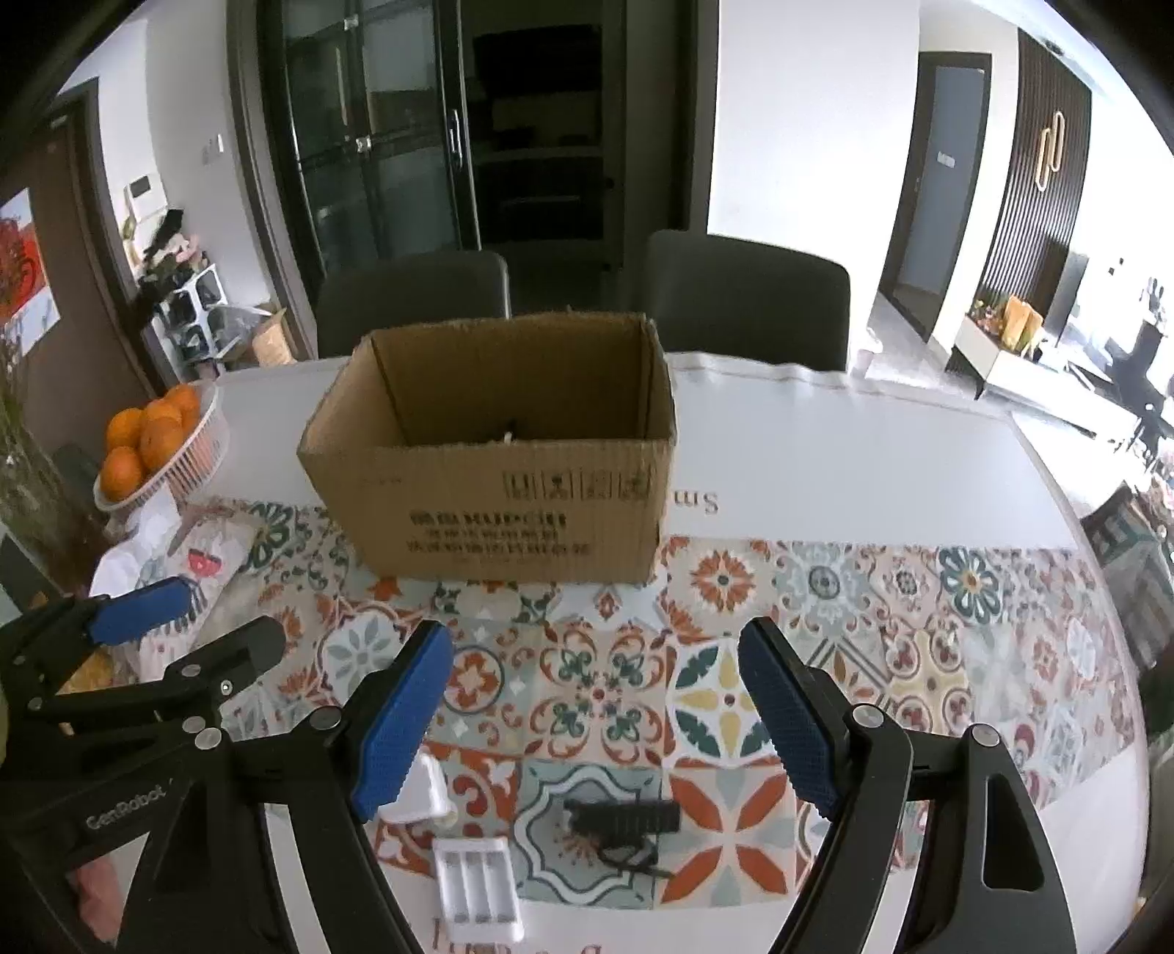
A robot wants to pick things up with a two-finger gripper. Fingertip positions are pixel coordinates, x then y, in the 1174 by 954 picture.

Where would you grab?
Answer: [[621, 788], [622, 866]]

